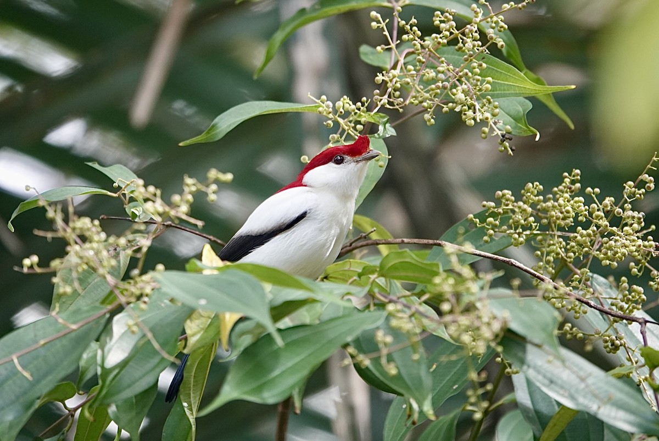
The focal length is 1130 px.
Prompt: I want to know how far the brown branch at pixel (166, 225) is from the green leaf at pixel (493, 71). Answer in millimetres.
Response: Around 167 mm.

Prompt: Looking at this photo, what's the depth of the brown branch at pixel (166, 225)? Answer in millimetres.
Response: Depth: 459 mm.

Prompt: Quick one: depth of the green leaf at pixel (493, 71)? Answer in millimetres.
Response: Roughly 514 mm from the viewpoint.

